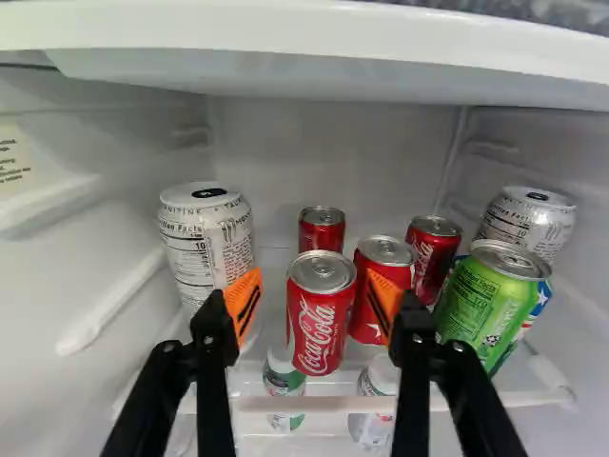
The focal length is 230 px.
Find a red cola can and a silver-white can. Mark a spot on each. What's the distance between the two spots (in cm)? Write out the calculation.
Red cola can: pixel (320, 324), depth ≈ 17.1 cm
Silver-white can: pixel (525, 221), depth ≈ 18.7 cm
Offset in the image plane ≈ 18.9 cm
Depth offset = 18.7 − 17.1 = 1.6 cm
Straight-line distance = √(offset in the image plane² + depth offset²) = √(18.9² + 1.6²) = 19.0 cm
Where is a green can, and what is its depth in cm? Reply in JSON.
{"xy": [489, 300], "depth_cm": 16.3}
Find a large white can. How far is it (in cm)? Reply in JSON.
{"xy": [206, 243], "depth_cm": 15.3}
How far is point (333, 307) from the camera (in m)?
0.165
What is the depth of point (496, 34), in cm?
8.0
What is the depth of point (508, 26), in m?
0.078
